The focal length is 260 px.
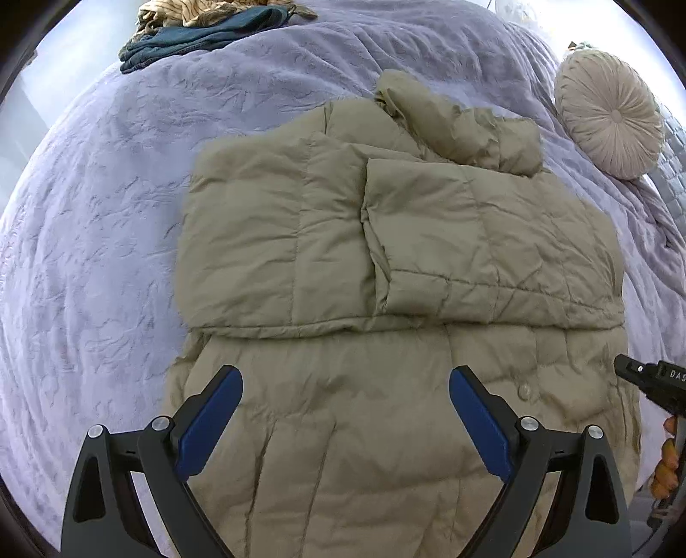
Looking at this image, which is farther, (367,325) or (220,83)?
(220,83)

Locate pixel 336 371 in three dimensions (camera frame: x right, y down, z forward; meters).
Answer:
(-0.006, 0.050, 0.166)

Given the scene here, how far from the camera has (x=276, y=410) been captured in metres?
0.151

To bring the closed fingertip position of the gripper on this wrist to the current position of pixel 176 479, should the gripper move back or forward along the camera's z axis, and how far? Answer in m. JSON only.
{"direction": "back", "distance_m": 0.088}

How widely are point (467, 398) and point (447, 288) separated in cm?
9.6

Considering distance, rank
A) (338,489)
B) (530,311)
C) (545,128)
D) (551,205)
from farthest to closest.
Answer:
(545,128), (551,205), (530,311), (338,489)

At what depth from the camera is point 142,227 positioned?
0.635ft

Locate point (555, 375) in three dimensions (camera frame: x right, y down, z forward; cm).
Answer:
(19.3, 7.6, 18.0)

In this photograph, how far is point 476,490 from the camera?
0.425 ft

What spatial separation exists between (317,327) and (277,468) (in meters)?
0.095

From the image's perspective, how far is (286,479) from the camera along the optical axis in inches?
5.15

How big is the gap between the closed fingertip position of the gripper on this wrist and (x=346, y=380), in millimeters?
40

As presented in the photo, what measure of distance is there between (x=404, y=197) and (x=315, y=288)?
0.099 meters

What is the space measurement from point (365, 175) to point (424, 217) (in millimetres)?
60

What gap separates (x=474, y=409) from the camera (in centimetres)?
8.3

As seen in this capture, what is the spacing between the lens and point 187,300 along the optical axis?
156 millimetres

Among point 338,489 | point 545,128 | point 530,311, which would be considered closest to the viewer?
point 338,489

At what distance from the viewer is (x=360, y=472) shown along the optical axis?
0.136 meters

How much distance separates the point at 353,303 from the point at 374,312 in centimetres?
1.5

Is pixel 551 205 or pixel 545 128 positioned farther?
pixel 545 128

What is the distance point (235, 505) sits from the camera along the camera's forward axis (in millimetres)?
119

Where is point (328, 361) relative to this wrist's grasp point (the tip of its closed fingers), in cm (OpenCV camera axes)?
(-1.1, 0.9, 3.7)

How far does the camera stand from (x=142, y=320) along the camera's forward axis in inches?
6.82

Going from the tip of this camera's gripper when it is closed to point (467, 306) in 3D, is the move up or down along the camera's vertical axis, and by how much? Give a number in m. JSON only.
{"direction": "up", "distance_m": 0.026}

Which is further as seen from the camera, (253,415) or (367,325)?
(367,325)

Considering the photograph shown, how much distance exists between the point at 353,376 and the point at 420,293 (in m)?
0.069

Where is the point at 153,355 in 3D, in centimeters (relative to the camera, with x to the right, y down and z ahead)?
(-15.3, 4.9, 16.6)
